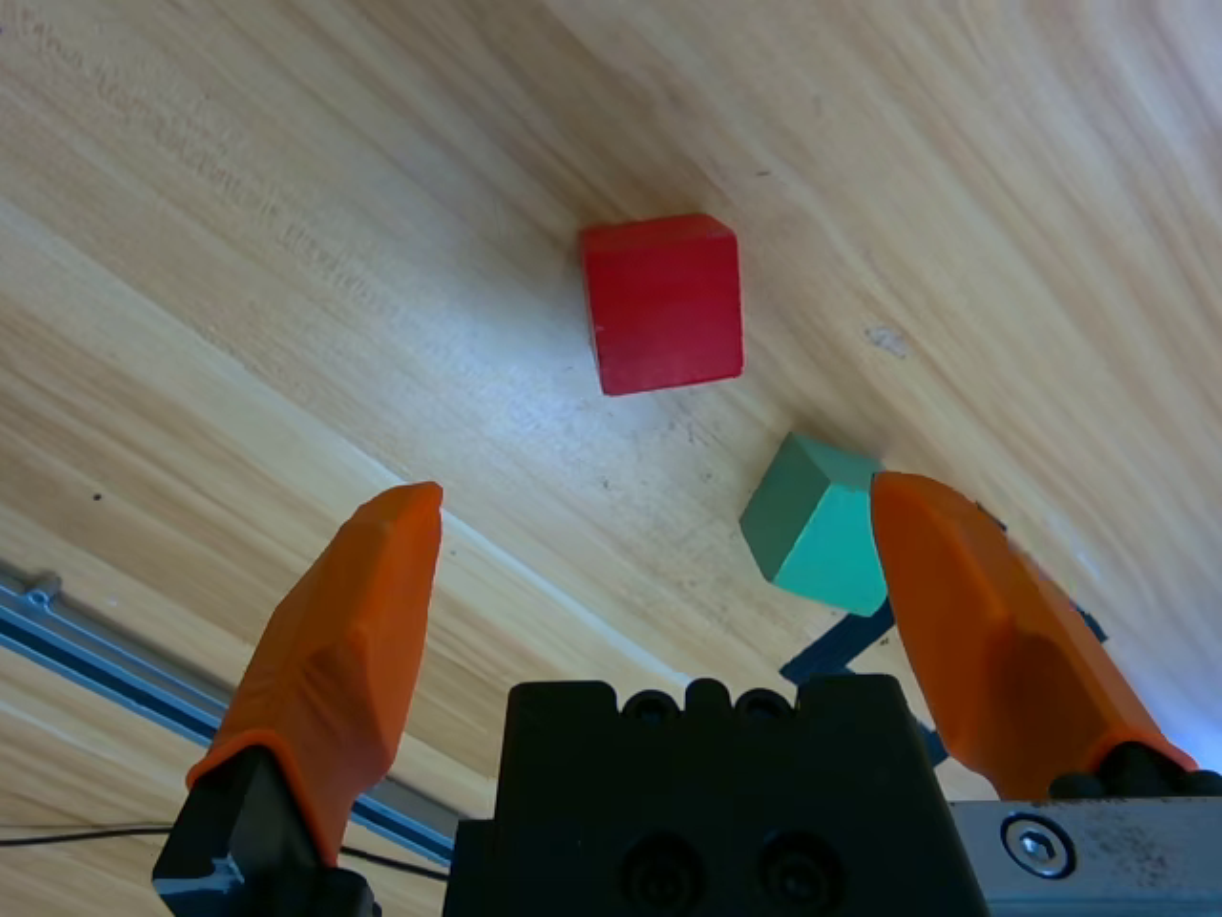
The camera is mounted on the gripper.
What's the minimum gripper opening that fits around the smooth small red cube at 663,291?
1.6 in
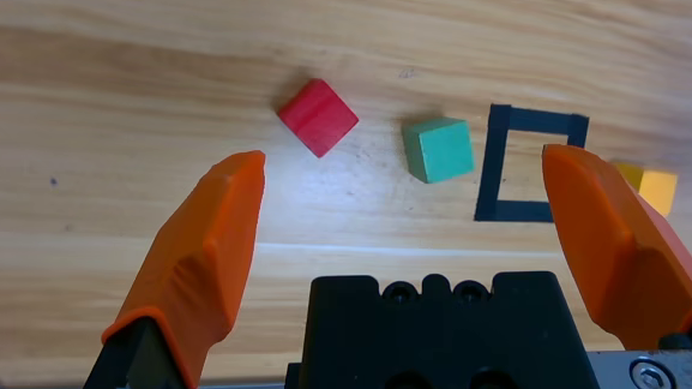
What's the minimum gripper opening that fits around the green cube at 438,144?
1.9 in
